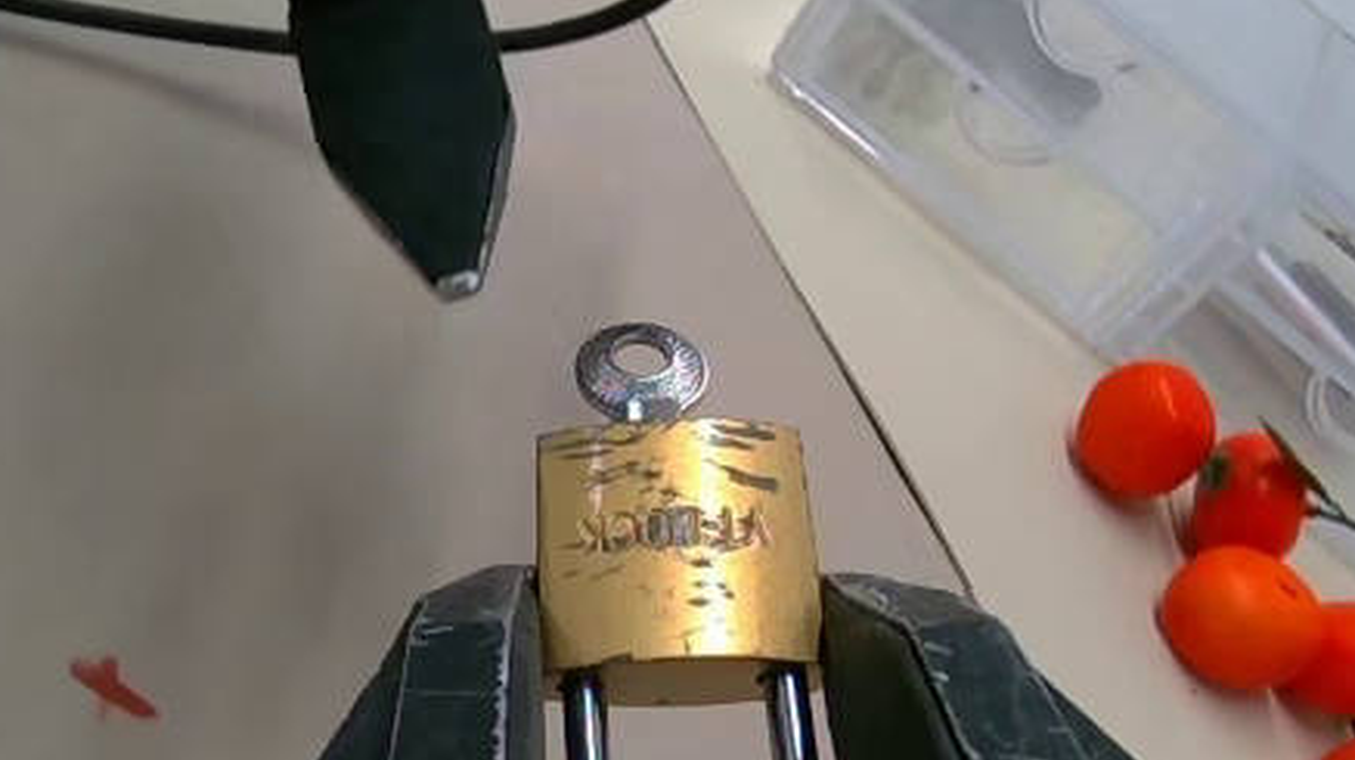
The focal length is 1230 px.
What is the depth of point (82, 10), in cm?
29.1
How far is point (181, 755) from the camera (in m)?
0.205
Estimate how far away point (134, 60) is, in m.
0.296
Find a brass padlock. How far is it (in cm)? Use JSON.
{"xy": [674, 566], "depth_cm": 10.3}
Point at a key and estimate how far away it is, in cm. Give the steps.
Pixel: (634, 370)
Endpoints: (575, 373), (708, 373)
Apparent span = 708 - 575 = 133 px
True span ~ 1.3 cm
Distance = focal length * true span / apparent span = 1230 * 1.3 / 133 = 12.0 cm
